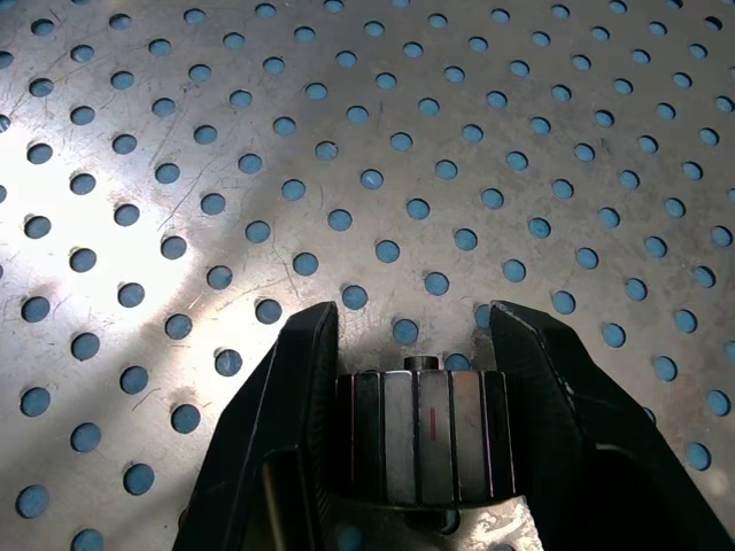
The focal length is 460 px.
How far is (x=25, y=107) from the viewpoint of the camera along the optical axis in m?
0.127

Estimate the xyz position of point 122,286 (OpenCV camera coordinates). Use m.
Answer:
(-0.059, 0.002, 0.111)

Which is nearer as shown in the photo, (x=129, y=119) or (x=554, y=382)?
(x=554, y=382)

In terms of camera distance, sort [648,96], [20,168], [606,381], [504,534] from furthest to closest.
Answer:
1. [648,96]
2. [20,168]
3. [504,534]
4. [606,381]

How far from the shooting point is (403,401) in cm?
7.9

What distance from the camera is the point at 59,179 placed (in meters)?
0.120

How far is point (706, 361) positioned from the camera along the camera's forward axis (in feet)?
0.384

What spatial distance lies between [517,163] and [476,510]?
94mm

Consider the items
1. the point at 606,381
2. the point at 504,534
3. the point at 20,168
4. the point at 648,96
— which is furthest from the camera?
the point at 648,96

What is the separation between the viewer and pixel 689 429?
111mm

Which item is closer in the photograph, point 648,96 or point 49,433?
point 49,433

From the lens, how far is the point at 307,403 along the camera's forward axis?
65 millimetres

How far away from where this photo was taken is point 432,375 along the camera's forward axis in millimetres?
80

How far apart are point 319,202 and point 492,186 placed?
0.050m

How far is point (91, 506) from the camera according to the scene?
95mm

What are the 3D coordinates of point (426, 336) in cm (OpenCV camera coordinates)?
(1.7, 1.5, 11.4)

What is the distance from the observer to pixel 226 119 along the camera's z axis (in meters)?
0.130

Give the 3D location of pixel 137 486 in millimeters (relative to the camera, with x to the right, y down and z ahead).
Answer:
(-48, 46, 97)

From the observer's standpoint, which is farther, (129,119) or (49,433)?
(129,119)

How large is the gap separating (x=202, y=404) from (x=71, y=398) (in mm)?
30

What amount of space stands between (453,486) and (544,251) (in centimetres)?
7.4

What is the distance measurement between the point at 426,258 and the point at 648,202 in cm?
7.1

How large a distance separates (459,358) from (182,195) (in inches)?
3.35
